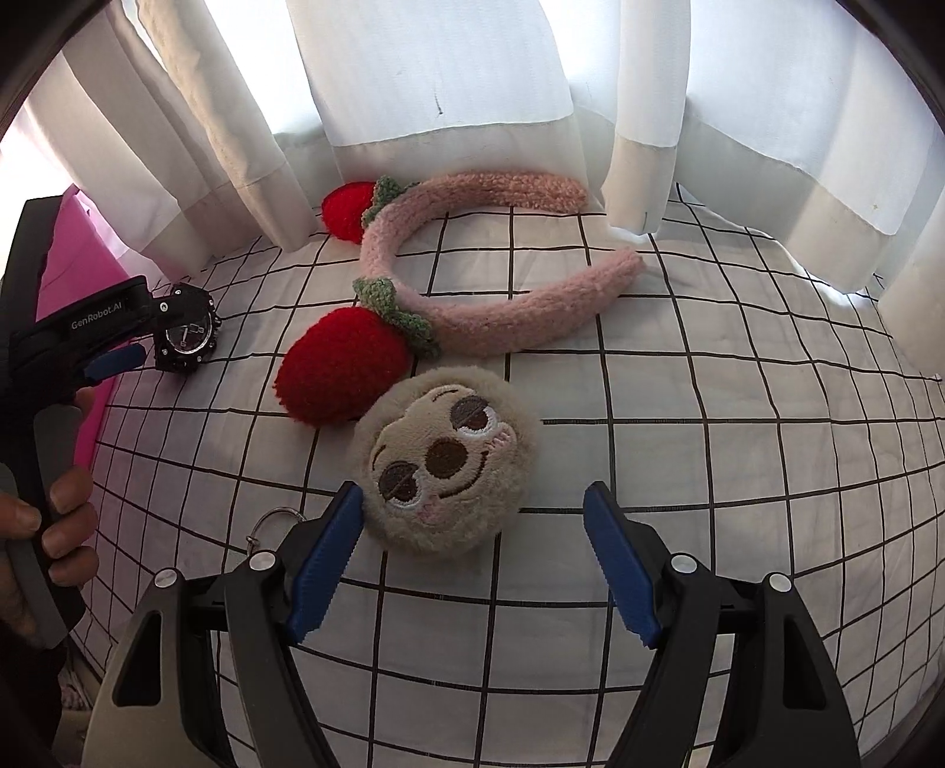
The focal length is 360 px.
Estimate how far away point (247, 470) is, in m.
0.170
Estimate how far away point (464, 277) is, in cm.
20.6
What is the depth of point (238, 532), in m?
0.155
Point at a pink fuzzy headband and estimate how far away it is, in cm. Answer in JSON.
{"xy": [485, 308], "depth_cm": 15.9}
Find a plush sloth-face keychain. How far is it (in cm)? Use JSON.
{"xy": [443, 461], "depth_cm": 11.6}
